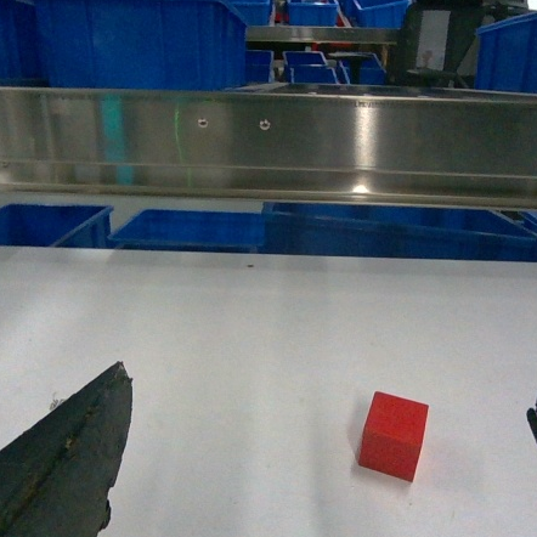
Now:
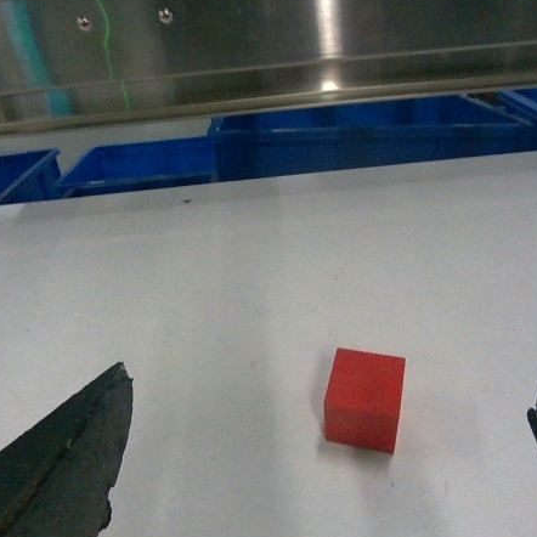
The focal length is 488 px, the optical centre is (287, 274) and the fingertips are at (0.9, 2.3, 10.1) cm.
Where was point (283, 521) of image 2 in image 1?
[321, 520]
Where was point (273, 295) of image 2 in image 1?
[320, 349]
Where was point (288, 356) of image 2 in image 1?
[330, 397]
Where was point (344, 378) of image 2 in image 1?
[379, 413]
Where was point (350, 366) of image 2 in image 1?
[385, 405]
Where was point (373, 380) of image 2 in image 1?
[402, 418]
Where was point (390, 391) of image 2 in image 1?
[415, 428]
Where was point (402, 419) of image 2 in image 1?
[422, 455]
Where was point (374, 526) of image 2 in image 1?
[394, 533]
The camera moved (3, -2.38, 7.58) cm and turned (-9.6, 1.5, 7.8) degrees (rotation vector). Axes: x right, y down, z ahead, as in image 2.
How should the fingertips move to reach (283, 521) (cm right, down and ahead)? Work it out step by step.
Same point in image 1: (321, 520)
Lens distortion: small
Corrected for the turn = (321, 520) rotated by (9.6, -1.5, -7.8) degrees = (332, 419)
Parallax in y = 419 - 521 = -102 px
Pixels from centre = 419 - 274 = 145 px
Depth = (focal length · move down - pixels from centre · move ahead) / parallax = (488 · (-2.38) - 145 · 7.58) / (-102) = (-1161.44 - 1099.1) / (-102) = -2260.54 / (-102) = 22.2 cm
Right of the camera = (x - centre x) · depth / focal length = (283 - 287) · 22.2 / 488 = -0.2 cm
Down from the camera = (y - centre y) · depth / focal length = (521 - 274) · 22.2 / 488 = 11.2 cm
From the fingertips = (right, down, depth) - fingertips = (-0.2, 11.2, 22.2) - (0.9, 2.3, 10.1) = (-1.1, 8.9, 12.1) cm
Between the fingers? no
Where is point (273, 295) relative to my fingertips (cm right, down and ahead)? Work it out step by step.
Same point in image 1: (320, 349)
Lens distortion: small
Corrected for the turn = (320, 349) rotated by (9.6, -1.5, -7.8) degrees = (311, 263)
Parallax in x = 311 - 273 = 38 px
Pixels from centre = 311 - 287 = 24 px
Depth = (focal length · move right - pixels from centre · move ahead) / parallax = (488 · 3 - 24 · 7.58) / 38 = (1464 - 181.92) / 38 = 1282.08 / 38 = 33.7 cm
Right of the camera = (x - centre x) · depth / focal length = (273 - 287) · 33.7 / 488 = -1.0 cm
Down from the camera = (y - centre y) · depth / focal length = (295 - 274) · 33.7 / 488 = 1.5 cm
From the fingertips = (right, down, depth) - fingertips = (-1.0, 1.5, 33.7) - (0.9, 2.3, 10.1) = (-1.9, -0.8, 23.6) cm
Between the fingers? no
